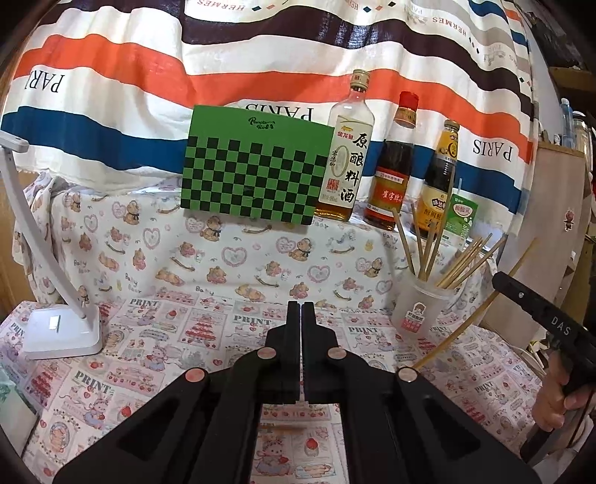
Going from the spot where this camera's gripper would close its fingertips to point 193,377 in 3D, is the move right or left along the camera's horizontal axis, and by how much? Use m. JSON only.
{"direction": "left", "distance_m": 0.034}

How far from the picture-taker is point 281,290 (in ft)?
1.176

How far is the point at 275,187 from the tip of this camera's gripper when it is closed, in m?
0.179

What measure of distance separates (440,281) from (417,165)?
0.219 meters

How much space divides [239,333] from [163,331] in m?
0.101

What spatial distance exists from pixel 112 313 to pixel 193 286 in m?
0.143

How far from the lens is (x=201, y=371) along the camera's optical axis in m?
0.066

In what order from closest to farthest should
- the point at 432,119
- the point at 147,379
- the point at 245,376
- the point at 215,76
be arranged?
the point at 245,376
the point at 147,379
the point at 215,76
the point at 432,119

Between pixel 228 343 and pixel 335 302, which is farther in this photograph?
pixel 335 302

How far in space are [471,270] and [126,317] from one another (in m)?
0.543

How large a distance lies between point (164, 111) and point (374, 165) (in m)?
0.351

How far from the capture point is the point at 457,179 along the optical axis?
15.64 inches

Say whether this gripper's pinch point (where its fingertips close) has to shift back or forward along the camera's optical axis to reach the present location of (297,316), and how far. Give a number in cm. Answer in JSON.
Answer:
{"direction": "back", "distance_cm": 2.4}

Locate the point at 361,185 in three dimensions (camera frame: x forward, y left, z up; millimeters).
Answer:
(380, -114, 111)

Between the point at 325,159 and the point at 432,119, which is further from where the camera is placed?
the point at 432,119

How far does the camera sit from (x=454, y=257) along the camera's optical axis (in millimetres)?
394

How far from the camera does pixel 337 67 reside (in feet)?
1.057

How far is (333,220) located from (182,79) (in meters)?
0.326

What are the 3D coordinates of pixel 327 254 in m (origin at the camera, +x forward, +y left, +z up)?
(0.345, -0.046, -0.009)

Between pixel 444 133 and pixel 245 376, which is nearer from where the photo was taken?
pixel 245 376

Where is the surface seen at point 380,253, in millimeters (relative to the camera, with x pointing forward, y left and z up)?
(360, -138, -8)

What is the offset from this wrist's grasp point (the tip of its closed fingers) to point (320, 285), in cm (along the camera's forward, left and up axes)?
(23.5, -3.8, -2.4)

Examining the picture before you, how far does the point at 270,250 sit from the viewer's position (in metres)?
0.326

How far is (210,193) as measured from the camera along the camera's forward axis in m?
0.260

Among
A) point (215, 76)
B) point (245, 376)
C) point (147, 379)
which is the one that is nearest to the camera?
point (245, 376)

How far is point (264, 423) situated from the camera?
0.167m

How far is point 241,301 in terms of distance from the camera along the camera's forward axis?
0.349 metres
